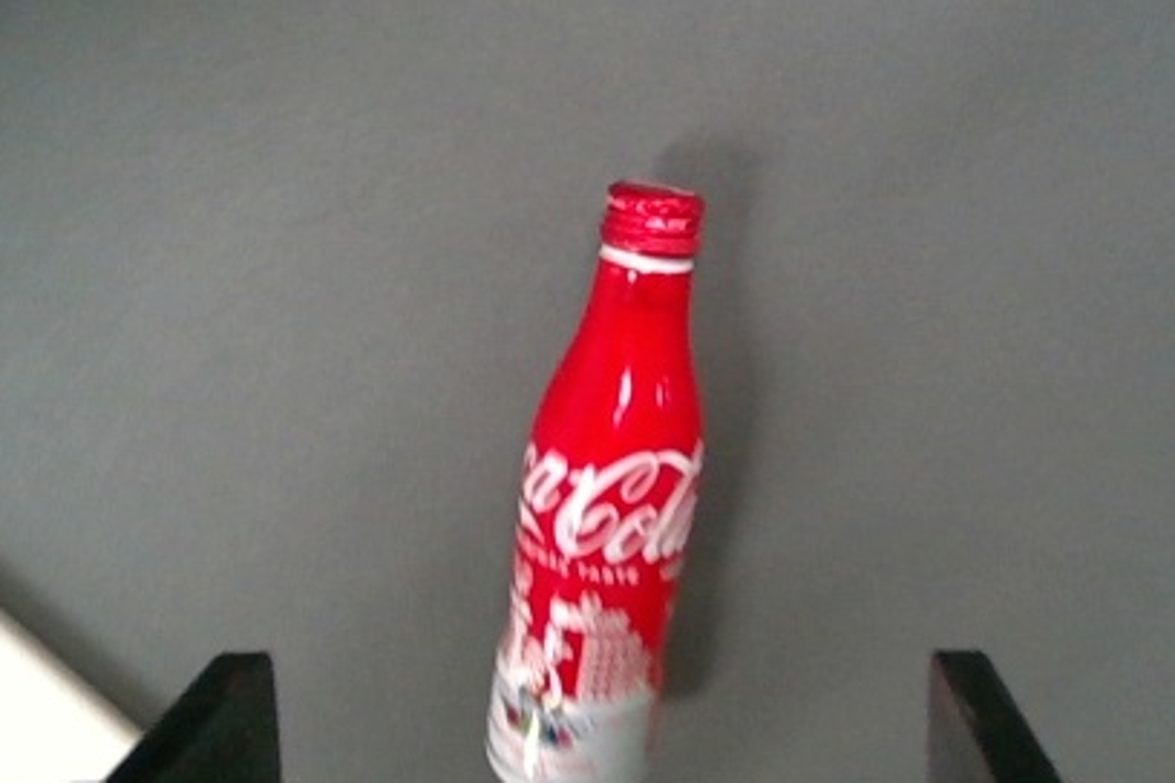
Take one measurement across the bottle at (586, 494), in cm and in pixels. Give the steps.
Physical size: about 4.6 cm
Edges: (523, 485), (691, 509)
Apparent size = sqrt((691 - 523)^2 + (509 - 485)^2) = 170 px
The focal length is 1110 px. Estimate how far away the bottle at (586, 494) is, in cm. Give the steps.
Distance from the camera = focal length * physical size / apparent size = 1110 * 4.6 / 170 = 30.0 cm
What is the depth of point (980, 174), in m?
0.333
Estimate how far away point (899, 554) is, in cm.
35.8
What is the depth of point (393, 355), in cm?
34.5
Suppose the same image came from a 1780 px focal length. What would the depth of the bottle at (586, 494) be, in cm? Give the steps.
Distance from the camera = focal length * physical size / apparent size = 1780 * 4.6 / 170 = 48.2 cm
